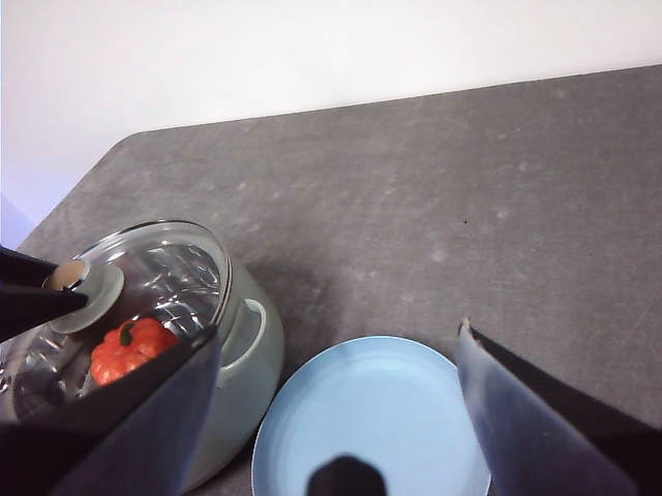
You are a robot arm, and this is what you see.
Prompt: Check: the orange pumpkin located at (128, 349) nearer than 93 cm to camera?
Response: yes

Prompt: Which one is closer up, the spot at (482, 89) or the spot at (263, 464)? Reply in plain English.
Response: The spot at (263, 464) is closest.

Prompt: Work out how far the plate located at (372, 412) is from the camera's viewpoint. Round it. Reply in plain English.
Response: 42 cm.

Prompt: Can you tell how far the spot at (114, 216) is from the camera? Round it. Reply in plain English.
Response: Its depth is about 81 cm.

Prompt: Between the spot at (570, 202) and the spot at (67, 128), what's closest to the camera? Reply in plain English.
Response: The spot at (570, 202) is closer to the camera.

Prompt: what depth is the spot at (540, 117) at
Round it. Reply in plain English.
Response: Close to 62 cm.

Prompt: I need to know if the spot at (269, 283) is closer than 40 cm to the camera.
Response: no

